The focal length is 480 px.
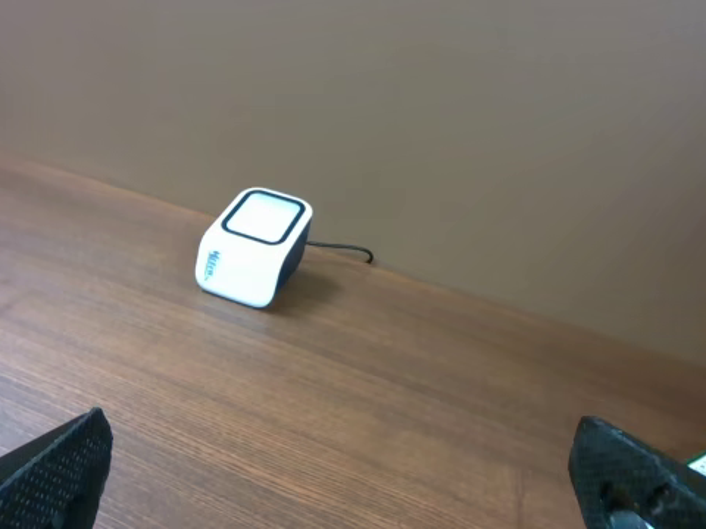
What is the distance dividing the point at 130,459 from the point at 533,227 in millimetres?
486

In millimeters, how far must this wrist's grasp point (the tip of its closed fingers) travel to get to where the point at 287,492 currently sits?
238

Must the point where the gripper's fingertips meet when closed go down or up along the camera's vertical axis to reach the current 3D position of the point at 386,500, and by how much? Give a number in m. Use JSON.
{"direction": "down", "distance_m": 0.121}

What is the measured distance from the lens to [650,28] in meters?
0.48

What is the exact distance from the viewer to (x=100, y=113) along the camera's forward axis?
2.195 feet

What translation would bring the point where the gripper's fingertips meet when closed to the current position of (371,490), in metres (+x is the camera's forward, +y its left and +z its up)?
(0.224, -0.015, -0.116)

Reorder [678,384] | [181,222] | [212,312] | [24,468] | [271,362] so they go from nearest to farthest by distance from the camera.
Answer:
1. [24,468]
2. [271,362]
3. [212,312]
4. [678,384]
5. [181,222]

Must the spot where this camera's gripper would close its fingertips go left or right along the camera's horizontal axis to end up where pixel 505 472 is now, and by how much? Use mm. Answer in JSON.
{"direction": "right", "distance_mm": 117}

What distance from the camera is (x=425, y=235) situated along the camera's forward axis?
0.62 meters

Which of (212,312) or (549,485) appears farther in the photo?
(212,312)

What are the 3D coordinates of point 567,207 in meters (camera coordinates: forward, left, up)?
(0.561, -0.249, 0.066)

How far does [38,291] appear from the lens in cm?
43.2

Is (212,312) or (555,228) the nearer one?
(212,312)

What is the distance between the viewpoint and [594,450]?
8.8 cm

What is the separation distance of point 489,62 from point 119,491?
1.708 feet

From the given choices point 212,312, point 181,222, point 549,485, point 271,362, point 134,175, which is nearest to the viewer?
point 549,485

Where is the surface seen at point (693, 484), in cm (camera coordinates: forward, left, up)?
(6.7, -4.8, -3.1)

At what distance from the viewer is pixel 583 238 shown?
1.867 feet

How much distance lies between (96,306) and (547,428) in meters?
0.42

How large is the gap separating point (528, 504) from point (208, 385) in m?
0.25

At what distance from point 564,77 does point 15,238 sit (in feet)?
2.04

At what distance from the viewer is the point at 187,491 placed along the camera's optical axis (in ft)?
0.94

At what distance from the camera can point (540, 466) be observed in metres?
0.37

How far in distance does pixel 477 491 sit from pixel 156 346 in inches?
10.97

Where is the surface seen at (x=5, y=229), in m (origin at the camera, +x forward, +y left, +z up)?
(0.522, 0.391, 0.039)

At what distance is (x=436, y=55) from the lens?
0.54m

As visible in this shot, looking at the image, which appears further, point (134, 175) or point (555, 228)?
point (134, 175)
